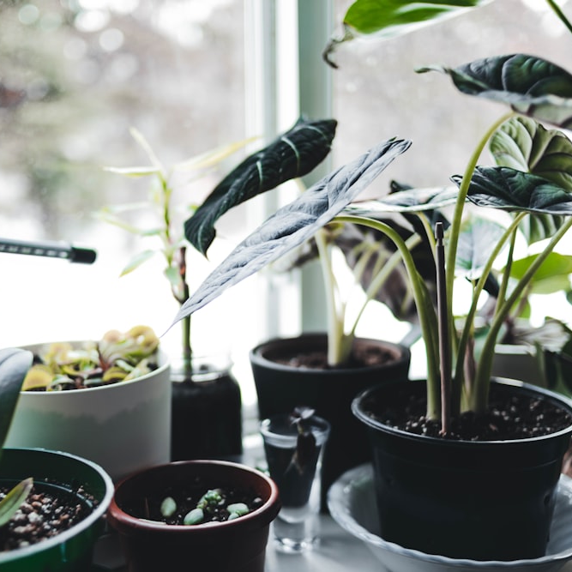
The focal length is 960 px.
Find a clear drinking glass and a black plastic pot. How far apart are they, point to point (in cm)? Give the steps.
Clear drinking glass: pixel (295, 478), depth: about 63.6 cm
Black plastic pot: pixel (466, 484), depth: about 55.4 cm
Difference in the image plane: about 9.3 cm
Depth difference = 63.6 - 55.4 = 8.2 cm
Total distance = sqrt(difference in the image plane^2 + depth difference^2) = sqrt(9.3^2 + 8.2^2) = 12.4 cm
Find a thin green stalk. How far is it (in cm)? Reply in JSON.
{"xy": [520, 286], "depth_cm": 58.6}
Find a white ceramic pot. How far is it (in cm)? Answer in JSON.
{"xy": [98, 421], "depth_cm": 58.7}
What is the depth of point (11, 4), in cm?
72.1
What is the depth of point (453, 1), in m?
0.570
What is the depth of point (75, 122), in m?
0.768
